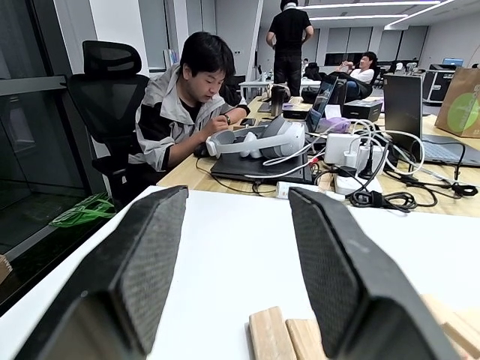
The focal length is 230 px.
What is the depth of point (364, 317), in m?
0.050
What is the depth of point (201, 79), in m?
0.931
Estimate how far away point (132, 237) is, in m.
0.061
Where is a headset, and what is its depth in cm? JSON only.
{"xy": [277, 140], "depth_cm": 60.6}
